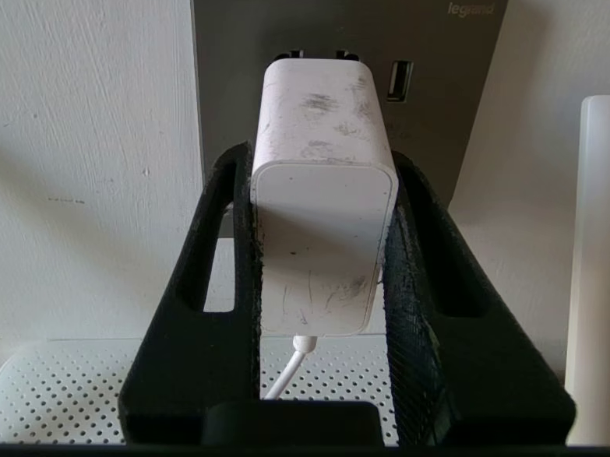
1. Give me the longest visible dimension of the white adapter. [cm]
7.1 centimeters
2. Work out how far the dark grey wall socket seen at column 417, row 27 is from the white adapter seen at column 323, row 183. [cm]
7.0 centimeters
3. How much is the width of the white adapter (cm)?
2.9 centimeters
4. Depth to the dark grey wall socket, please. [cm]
14.5 centimeters
